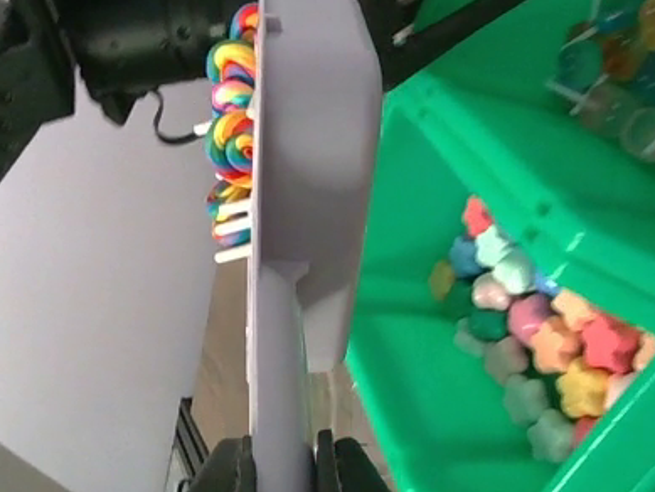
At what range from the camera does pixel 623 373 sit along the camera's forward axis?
0.256 m

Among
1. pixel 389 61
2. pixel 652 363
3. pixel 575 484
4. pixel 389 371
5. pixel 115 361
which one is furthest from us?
pixel 115 361

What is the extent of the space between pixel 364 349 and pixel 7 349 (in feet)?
2.084

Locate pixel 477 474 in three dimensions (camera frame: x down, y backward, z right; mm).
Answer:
(93, -273, 61)

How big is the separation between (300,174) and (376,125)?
0.017m

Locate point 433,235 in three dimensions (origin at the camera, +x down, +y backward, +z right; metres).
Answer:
(-0.006, -0.356, 0.056)

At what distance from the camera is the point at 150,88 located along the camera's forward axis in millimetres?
278

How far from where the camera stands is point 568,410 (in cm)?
27.5

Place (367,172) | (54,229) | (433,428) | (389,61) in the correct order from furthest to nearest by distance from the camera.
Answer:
(54,229), (433,428), (389,61), (367,172)

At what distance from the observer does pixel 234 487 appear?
0.248 feet

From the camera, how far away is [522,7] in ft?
0.945

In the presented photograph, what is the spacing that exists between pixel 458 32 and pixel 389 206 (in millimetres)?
100

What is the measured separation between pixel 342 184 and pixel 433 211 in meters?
0.228

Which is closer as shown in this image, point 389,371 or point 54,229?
point 389,371

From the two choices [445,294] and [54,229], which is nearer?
[445,294]

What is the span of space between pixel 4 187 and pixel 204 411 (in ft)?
1.170

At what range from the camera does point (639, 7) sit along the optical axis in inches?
10.62

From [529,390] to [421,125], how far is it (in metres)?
0.124

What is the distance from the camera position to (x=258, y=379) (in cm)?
9.9

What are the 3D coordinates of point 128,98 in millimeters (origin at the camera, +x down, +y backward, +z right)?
(-66, -286, -89)

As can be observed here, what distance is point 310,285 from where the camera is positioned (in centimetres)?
13.6

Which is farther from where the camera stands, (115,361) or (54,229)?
(115,361)

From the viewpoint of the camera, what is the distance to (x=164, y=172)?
816mm
